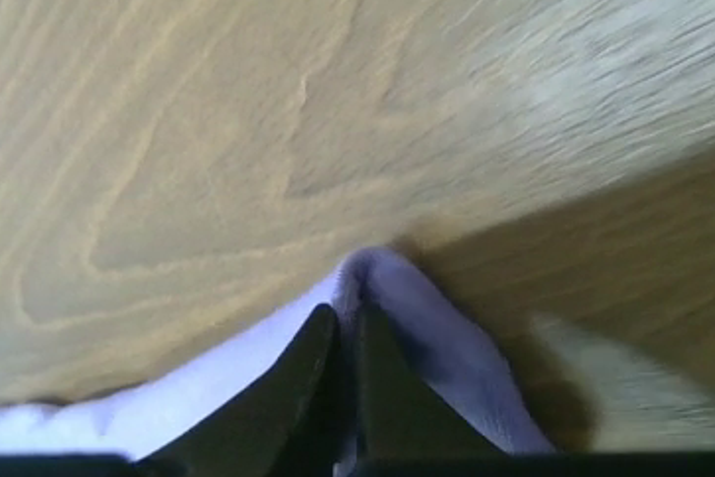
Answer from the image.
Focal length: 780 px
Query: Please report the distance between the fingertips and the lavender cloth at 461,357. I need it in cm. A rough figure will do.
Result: 2 centimetres.
